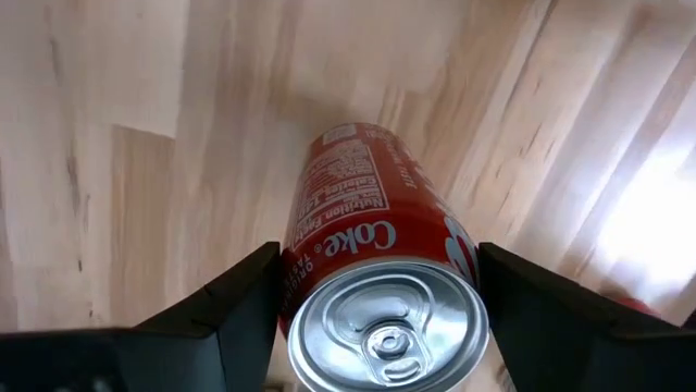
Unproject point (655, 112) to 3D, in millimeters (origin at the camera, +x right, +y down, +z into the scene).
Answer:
(183, -51, 212)

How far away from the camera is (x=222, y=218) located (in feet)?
0.687

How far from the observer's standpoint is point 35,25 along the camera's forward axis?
0.532 feet

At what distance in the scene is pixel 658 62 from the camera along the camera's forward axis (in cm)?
20.0

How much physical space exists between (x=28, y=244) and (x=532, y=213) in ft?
1.011

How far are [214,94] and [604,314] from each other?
0.183 m

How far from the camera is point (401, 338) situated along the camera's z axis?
0.088 metres

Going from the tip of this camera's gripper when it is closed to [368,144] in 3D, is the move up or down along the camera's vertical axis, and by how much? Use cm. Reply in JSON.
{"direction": "up", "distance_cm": 3.8}

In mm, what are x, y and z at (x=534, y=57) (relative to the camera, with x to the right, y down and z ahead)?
(99, -76, 191)

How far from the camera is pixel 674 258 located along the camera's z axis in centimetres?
26.1

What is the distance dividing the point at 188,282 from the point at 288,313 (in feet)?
0.549

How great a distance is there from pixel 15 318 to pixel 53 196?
93mm

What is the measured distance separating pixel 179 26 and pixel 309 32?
6.2cm

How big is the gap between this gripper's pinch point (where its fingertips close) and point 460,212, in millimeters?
130

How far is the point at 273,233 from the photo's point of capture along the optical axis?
217 mm

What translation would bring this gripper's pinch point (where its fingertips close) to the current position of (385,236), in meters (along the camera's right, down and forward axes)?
(-0.003, -0.009, -0.026)

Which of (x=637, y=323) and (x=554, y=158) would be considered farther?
(x=554, y=158)

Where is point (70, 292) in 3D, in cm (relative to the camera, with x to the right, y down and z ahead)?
(-17.7, 6.0, 21.7)

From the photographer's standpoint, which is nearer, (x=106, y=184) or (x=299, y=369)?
(x=299, y=369)

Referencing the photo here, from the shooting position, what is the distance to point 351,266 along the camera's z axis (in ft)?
0.261

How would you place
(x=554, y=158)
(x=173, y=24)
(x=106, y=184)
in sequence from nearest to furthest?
(x=173, y=24)
(x=106, y=184)
(x=554, y=158)

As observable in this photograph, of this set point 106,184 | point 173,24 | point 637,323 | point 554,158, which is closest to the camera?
point 637,323

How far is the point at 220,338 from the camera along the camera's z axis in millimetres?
61

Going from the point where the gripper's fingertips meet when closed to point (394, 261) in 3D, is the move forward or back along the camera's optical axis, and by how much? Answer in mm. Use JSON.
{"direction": "back", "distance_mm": 30}

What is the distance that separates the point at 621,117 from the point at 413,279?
207mm

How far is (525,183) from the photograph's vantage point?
0.222 m
